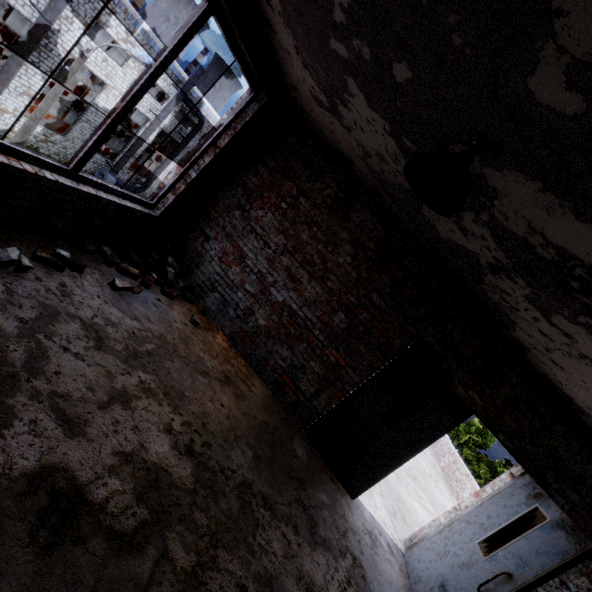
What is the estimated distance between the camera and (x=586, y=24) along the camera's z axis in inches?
37.2

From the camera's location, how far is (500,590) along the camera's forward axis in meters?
3.23

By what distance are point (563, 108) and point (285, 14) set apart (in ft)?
7.91

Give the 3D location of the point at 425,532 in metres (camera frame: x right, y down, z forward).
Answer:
(2.02, 3.67, 4.59)

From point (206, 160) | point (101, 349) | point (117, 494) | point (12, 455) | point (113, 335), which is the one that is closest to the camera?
point (12, 455)

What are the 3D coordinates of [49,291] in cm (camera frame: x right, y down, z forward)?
(-229, -4, 275)

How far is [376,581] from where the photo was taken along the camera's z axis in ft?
11.5

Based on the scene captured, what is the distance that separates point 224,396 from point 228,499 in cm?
123

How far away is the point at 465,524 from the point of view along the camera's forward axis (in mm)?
4145

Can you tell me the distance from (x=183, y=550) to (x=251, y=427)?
164 centimetres

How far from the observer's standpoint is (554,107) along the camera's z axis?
4.02 feet

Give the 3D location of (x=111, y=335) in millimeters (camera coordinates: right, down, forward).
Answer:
(-1851, 394, 2969)

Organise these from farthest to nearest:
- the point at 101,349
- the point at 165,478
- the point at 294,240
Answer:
the point at 294,240, the point at 101,349, the point at 165,478

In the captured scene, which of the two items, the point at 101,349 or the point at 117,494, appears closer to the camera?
the point at 117,494

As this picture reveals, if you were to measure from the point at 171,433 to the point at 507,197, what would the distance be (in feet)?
10.6

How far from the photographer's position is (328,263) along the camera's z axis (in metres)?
4.53

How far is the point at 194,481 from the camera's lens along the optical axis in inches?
100

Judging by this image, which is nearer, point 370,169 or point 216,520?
point 216,520

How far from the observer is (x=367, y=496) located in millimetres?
4879

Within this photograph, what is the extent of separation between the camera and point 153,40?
20688 mm

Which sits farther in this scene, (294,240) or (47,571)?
(294,240)

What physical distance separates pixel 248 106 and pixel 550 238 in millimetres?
3746

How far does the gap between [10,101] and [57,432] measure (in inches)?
1026
